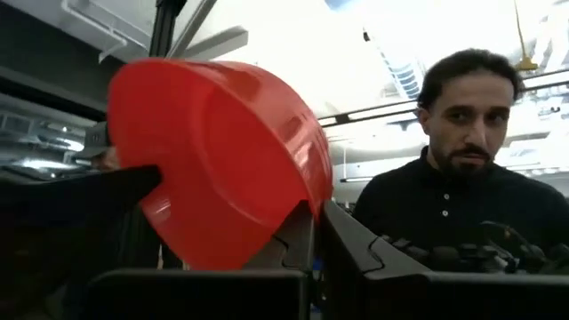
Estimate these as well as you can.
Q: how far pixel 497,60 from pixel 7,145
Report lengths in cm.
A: Estimated: 389.4 centimetres.
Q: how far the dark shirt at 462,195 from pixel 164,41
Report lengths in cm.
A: Estimated: 76.8 centimetres.
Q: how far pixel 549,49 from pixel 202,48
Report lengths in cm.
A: Estimated: 331.7 centimetres.
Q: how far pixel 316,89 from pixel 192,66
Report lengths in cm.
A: Estimated: 383.3 centimetres.
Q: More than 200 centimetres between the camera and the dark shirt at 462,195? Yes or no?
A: No.
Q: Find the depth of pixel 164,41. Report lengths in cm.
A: 63.8 centimetres or so.
